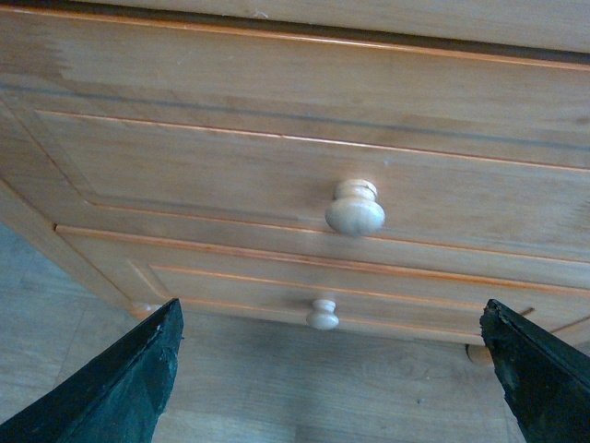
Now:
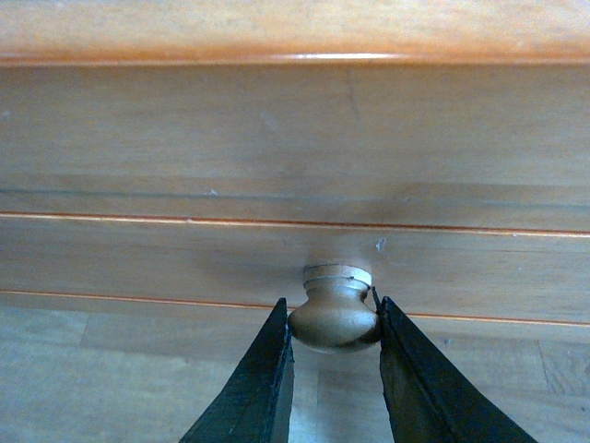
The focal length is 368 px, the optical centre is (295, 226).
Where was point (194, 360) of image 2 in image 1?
[172, 409]
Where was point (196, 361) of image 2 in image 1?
[175, 410]
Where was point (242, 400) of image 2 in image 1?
on the gripper
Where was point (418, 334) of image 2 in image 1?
on the gripper
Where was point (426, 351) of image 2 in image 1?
on the gripper
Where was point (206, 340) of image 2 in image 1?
[187, 388]
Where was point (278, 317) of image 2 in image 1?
on the gripper
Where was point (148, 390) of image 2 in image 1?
hidden
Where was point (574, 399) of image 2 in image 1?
out of view
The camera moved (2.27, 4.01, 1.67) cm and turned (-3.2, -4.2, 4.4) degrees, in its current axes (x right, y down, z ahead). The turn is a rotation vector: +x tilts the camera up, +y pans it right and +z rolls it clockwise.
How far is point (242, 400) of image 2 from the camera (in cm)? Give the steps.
Match in image 1: it moves with the camera, so can't triangulate
Depth ≈ 6.4 cm
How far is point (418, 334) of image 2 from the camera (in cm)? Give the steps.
Match in image 1: it moves with the camera, so can't triangulate
Depth ≈ 8.0 cm
